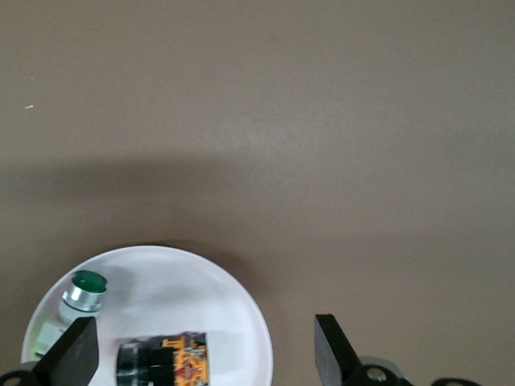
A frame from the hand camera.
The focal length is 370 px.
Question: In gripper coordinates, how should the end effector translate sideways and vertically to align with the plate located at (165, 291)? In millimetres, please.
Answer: The gripper should go 38 millimeters left and 34 millimeters down.

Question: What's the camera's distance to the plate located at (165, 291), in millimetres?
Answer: Approximately 286 millimeters.

